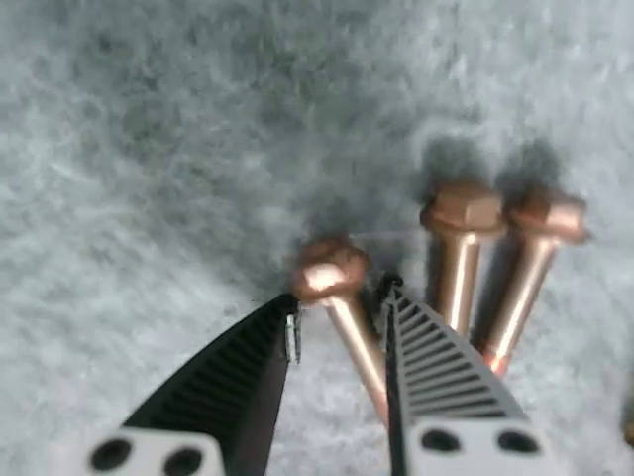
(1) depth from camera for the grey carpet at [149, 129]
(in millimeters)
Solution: Estimated at 104 mm.
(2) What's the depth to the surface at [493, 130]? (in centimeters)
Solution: Somewhere near 11.3 cm.
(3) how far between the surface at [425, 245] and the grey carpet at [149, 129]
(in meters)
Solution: Just about 0.076 m.
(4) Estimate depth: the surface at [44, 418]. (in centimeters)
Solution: 12.6 cm or so.
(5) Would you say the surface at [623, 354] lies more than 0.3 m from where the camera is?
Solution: No
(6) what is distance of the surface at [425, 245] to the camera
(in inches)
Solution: Maybe 4.8 in.
